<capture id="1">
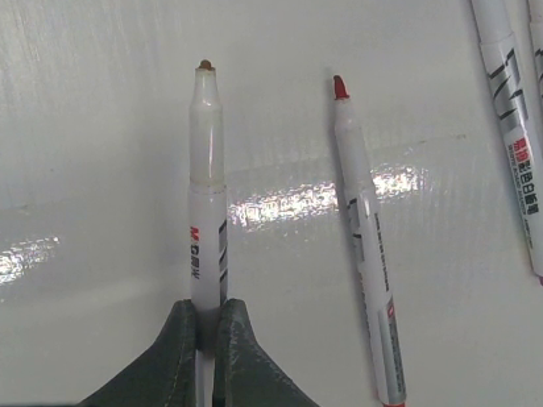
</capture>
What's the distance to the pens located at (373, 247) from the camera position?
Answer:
About 17.4 centimeters
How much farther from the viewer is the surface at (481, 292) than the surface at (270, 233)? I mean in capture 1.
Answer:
About 3.0 centimeters
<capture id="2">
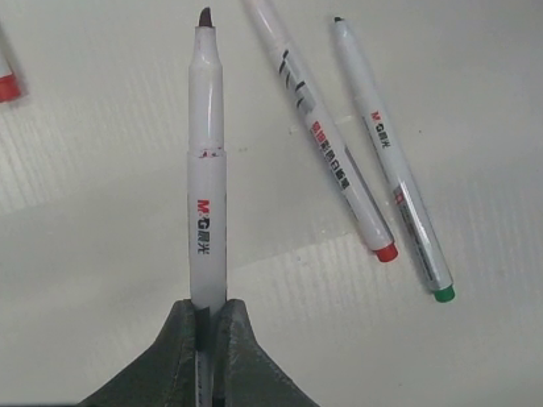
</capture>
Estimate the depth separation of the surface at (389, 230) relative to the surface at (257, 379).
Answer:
About 13.1 centimeters
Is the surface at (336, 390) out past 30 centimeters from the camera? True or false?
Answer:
False
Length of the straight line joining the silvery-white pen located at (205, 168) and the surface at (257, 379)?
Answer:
About 5.4 centimeters
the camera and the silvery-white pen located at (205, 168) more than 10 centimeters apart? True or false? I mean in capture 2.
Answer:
True
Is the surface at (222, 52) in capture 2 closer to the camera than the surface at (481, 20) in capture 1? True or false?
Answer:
False
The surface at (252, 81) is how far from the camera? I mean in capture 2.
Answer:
About 20.2 centimeters
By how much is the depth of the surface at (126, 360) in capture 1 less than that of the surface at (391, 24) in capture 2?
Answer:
3.5 centimeters
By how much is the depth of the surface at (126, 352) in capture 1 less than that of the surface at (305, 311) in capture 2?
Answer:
5.2 centimeters
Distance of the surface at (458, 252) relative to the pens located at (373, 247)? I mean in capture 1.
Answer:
About 3.9 centimeters
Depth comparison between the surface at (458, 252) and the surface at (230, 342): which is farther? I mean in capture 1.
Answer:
The surface at (458, 252)
